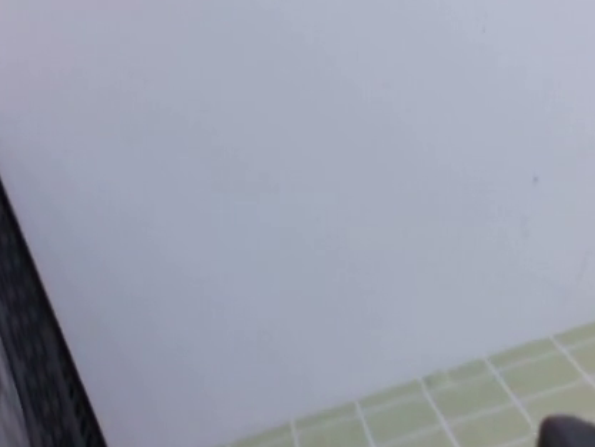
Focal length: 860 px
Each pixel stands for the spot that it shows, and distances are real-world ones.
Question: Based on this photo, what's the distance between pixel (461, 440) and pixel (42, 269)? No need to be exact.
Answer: Close to 286 mm.

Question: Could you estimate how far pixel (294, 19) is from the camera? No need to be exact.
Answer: Roughly 525 mm.

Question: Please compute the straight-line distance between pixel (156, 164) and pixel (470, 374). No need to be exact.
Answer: About 256 mm apart.

